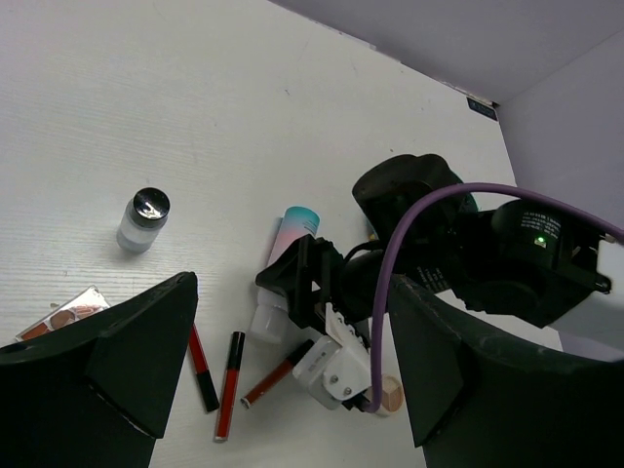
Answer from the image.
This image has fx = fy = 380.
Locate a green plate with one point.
I can't tell, because I don't see any green plate.

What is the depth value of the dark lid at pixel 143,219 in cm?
Along the camera's viewing axis, the dark lid at pixel 143,219 is 31.5 cm out.

